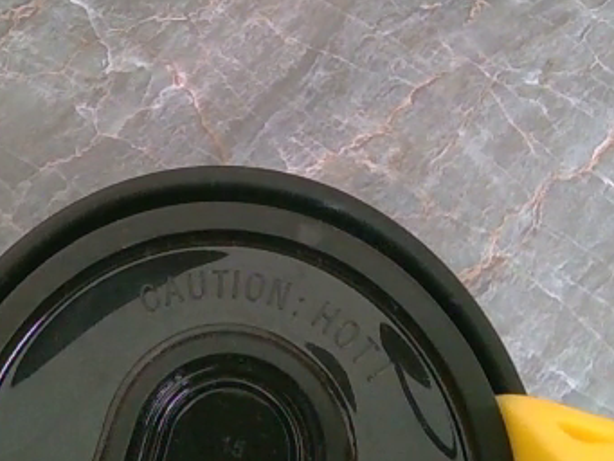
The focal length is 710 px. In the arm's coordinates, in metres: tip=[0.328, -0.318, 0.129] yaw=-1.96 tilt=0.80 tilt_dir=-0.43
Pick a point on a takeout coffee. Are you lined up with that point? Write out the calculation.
Takeout coffee: at (222, 422)
Spot straight below the gripper: (218, 433)
Error right in the picture: about 0.001 m
Error up in the picture: about 0.001 m
Picture right, in the arm's axes = (cos(yaw), sin(yaw)) = (cos(-1.96), sin(-1.96)) = (-0.379, -0.925)
Picture up, in the arm's axes = (-sin(yaw), cos(yaw)) = (0.925, -0.379)
Move = error right * picture right + error up * picture up = 0.001 * (-0.379, -0.925) + 0.001 * (0.925, -0.379) = (0.001, -0.001) m
Target = tip + move = (0.328, -0.318) + (0.001, -0.001) = (0.329, -0.319) m
Length of the move = sqrt(0.001^2 + (-0.001)^2) = 0.001 m
Lined up (within 0.02 m)? 0.001 < 0.02, so yes
